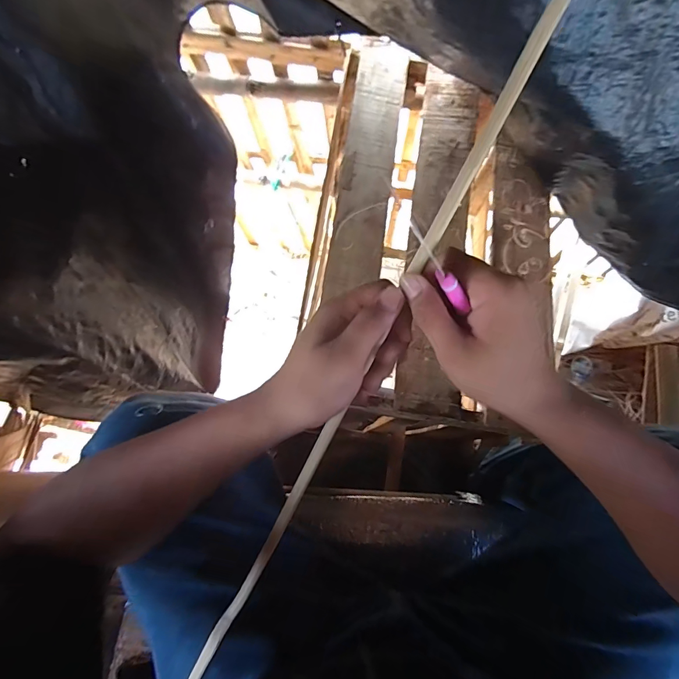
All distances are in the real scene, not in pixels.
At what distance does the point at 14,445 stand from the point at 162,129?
2.012ft

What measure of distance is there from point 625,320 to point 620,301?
0.046m

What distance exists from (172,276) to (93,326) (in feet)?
0.840

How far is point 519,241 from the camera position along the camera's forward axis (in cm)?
56.4

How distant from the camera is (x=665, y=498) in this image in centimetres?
24.7

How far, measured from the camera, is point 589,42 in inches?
14.76

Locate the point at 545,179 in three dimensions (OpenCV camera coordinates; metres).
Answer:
(0.305, -0.233, 0.589)

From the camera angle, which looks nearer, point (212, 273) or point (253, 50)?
point (253, 50)

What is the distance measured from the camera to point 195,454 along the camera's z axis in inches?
11.42

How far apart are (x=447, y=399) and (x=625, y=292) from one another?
675mm

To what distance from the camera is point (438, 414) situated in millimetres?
486

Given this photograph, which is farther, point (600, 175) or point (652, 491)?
point (600, 175)

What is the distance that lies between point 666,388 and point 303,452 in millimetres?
636

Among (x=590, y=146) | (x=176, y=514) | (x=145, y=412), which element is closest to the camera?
(x=176, y=514)

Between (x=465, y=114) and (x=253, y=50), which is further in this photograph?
(x=253, y=50)

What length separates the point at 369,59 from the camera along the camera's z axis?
67.1 cm

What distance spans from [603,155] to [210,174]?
60.4 centimetres

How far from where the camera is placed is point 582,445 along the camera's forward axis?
25.8 cm

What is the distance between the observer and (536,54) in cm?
24.4

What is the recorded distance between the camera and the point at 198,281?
95.5 cm

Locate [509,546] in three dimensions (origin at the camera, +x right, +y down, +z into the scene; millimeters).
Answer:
(206, 251, 452)

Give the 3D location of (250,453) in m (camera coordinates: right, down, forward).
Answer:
(-0.069, 0.090, 0.308)

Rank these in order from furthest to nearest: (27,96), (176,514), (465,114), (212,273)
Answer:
(212,273) → (27,96) → (465,114) → (176,514)
